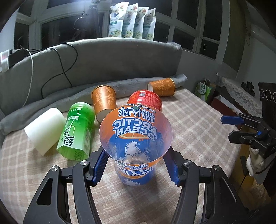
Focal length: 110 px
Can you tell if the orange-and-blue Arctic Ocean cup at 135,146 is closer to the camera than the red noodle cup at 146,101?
Yes.
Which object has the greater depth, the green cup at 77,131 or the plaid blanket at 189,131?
The plaid blanket.
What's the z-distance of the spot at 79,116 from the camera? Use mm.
About 186 mm.
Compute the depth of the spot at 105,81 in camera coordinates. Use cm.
About 33.7 cm.
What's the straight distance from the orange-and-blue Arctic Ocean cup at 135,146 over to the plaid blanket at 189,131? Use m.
About 0.199 m.
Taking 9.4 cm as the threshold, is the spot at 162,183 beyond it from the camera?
Yes.
